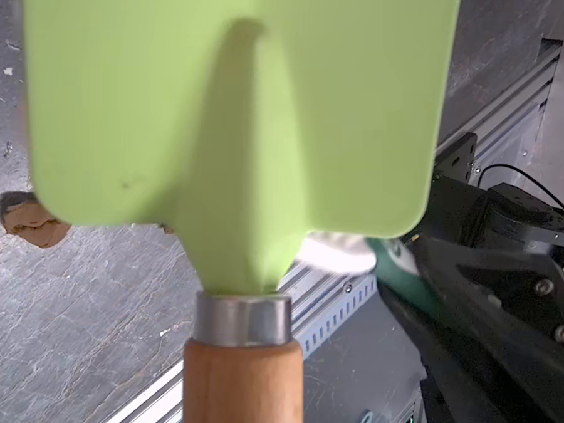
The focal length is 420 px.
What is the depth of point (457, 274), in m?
0.142
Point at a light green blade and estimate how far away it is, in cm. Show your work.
Position in the image: (240, 41)
Edges: (27, 101), (441, 101)
Size in the image = 441 − 27 = 414 px
Actual size ≈ 6.9 cm
Distance from the camera = focal length × actual size ÷ size in the image = 420 × 6.9 ÷ 414 = 7.0 cm
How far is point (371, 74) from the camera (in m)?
0.072
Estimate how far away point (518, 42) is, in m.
0.484
